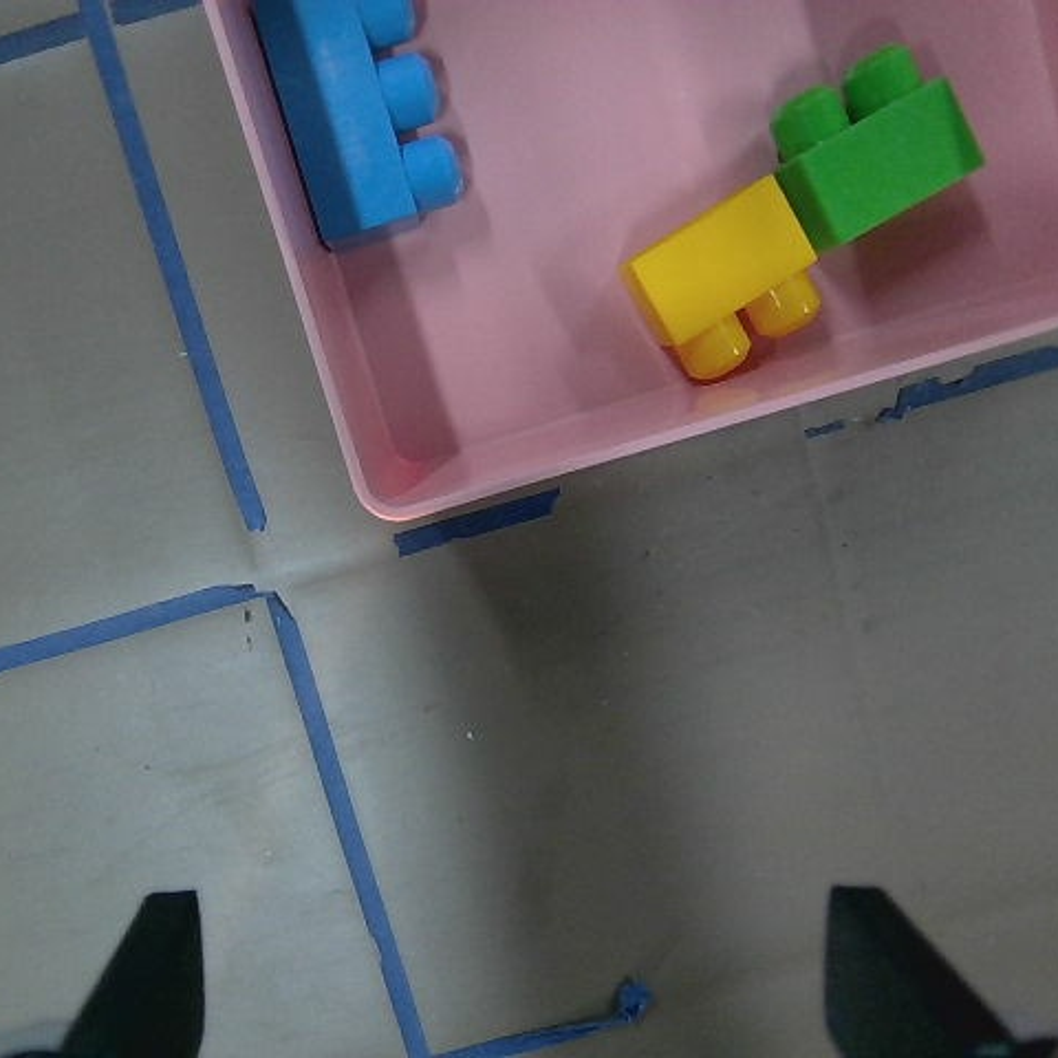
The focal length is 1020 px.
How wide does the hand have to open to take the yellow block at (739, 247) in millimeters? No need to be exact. 38
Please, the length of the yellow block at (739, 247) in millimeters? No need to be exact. 67
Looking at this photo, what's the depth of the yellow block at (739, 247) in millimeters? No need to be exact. 393
